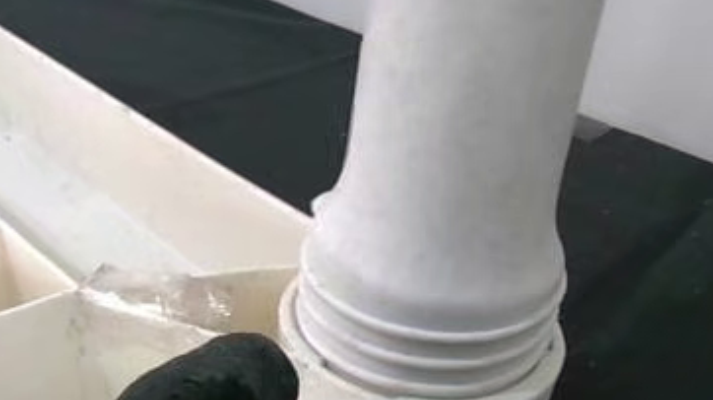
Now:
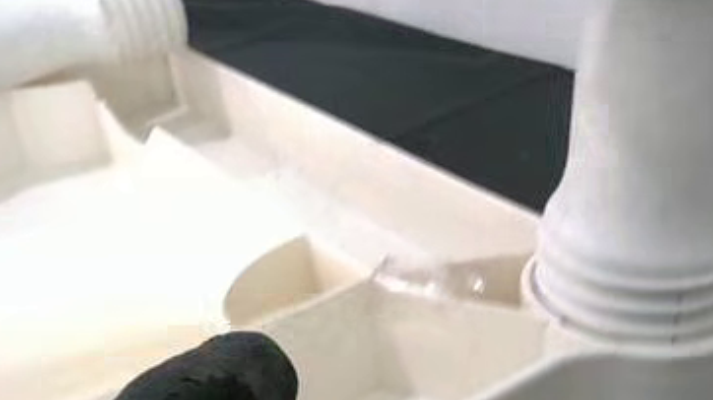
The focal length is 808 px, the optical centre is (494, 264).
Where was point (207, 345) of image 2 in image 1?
on the gripper
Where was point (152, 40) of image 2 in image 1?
out of view
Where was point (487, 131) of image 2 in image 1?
[295, 107]
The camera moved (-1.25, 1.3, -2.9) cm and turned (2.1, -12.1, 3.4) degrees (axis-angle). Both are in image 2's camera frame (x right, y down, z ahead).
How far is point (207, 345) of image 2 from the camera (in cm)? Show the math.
Match in image 1: it moves with the camera, so can't triangulate
Estimated depth ≈ 9.4 cm
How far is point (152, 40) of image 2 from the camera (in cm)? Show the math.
Match in image 1: out of view, so can't triangulate
Estimated depth ≈ 34.8 cm
